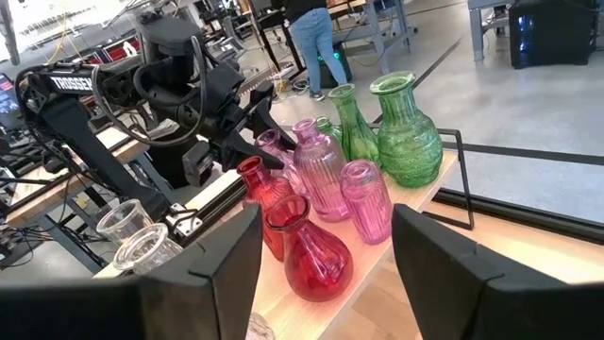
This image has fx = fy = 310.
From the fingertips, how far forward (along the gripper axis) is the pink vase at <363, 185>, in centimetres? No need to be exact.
19 centimetres
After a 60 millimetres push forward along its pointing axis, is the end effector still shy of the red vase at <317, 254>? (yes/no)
yes
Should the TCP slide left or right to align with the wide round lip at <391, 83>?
right
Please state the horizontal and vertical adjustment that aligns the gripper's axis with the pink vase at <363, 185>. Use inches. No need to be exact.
right: 2 inches and down: 3 inches
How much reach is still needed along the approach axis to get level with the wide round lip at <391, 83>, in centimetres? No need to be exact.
25 centimetres
